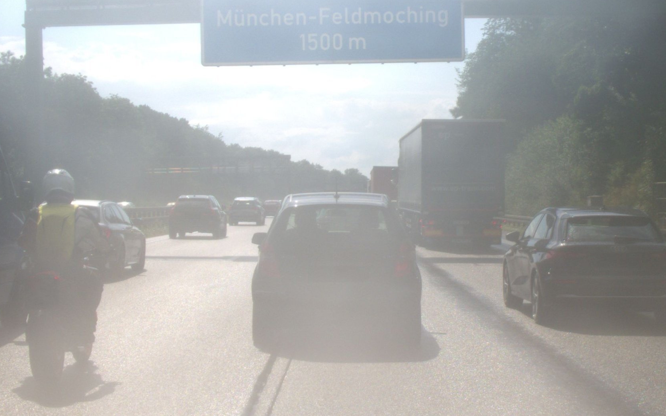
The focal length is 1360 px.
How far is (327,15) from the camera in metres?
41.4

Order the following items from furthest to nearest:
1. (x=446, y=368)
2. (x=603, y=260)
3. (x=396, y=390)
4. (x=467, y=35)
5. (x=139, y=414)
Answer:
(x=467, y=35) → (x=603, y=260) → (x=446, y=368) → (x=396, y=390) → (x=139, y=414)

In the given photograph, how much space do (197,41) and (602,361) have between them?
98.7 feet

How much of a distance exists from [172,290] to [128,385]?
1107cm

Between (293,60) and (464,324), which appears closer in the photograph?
(464,324)

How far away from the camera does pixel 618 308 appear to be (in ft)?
51.5

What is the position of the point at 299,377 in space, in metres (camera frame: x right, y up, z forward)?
(-0.28, -1.42, 11.48)

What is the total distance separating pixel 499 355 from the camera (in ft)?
43.7

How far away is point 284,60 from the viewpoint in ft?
136

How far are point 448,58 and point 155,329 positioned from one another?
2690cm

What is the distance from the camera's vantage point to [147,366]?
12.5 meters

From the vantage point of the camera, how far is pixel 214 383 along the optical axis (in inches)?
441

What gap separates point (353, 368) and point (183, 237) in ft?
127

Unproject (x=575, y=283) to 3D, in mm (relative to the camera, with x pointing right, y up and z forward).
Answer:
(2802, -869, 15710)

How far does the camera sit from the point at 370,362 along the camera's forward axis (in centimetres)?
1303

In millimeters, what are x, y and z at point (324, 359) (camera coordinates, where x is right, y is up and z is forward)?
(-79, -1437, 13012)

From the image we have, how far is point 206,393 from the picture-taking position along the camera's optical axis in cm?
1045

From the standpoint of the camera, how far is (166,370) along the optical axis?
12167mm

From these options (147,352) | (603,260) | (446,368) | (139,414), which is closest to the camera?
(139,414)

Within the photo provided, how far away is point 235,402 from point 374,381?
1.52m

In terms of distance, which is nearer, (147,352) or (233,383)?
(233,383)

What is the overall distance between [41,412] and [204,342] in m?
4.16

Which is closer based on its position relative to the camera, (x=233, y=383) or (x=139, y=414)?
(x=139, y=414)
